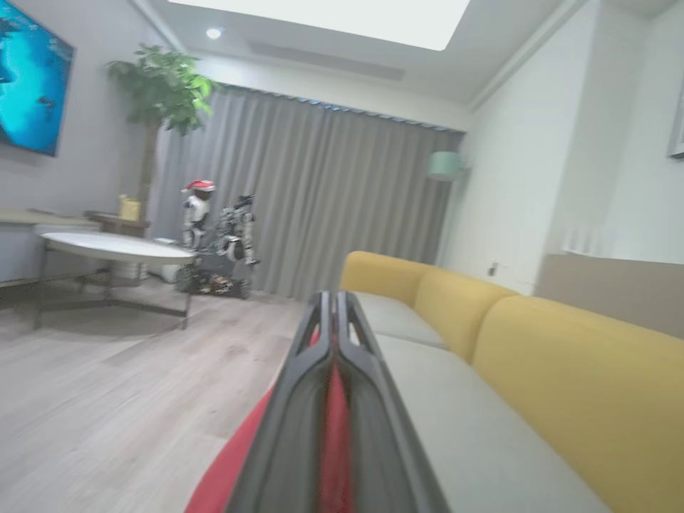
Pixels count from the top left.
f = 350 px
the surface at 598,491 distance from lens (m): 0.732
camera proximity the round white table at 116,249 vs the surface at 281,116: round white table at 116,249
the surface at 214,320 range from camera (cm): 237.7
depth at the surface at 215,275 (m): 3.131
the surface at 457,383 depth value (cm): 111.4
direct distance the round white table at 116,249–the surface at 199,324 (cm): 74.6
